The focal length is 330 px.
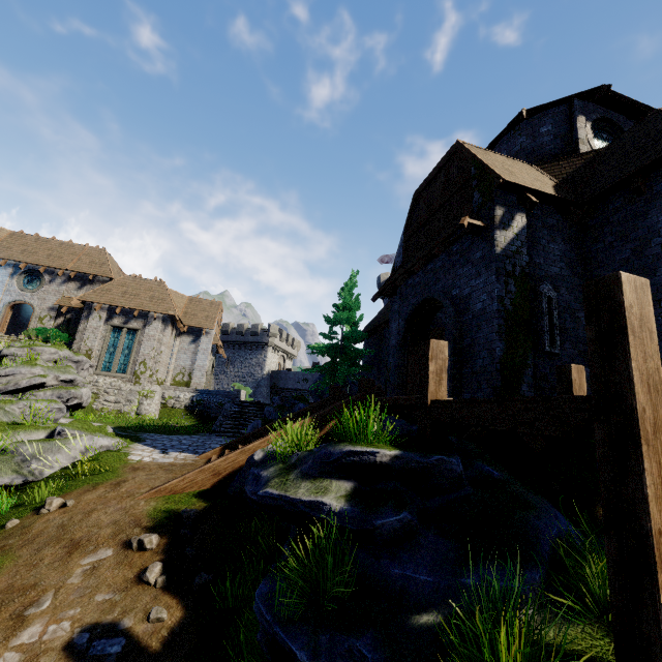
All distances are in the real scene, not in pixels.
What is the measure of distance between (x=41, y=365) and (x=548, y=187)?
79.1ft

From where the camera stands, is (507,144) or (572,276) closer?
(572,276)

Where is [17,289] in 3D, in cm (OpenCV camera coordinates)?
(-2493, -333, 2628)

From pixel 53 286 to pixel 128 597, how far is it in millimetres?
30731

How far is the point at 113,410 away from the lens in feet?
76.5

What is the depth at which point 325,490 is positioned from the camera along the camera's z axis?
14.4 feet

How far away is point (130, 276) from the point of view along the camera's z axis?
27406 mm

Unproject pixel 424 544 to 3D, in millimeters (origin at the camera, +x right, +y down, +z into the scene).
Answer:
(1058, 2414, 3740)

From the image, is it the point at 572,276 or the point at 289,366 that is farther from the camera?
the point at 289,366

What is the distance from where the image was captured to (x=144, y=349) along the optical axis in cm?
2492

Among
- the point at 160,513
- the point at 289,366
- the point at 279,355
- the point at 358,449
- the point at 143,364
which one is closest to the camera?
the point at 358,449

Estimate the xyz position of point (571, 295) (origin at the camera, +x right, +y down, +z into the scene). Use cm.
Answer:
(654, -97, 901)

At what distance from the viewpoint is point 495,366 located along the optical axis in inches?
304

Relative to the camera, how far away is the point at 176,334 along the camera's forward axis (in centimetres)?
2845

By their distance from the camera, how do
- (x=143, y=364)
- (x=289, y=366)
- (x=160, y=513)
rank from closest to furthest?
(x=160, y=513)
(x=143, y=364)
(x=289, y=366)

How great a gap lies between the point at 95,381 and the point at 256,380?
26636 millimetres

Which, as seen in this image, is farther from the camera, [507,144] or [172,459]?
[507,144]

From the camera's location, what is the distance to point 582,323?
29.2ft

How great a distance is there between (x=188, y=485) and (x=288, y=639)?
14.6 feet

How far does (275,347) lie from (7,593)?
46.7m

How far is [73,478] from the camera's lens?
7617 millimetres

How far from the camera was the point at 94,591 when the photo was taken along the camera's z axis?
4.67m

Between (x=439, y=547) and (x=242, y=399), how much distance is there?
751 inches
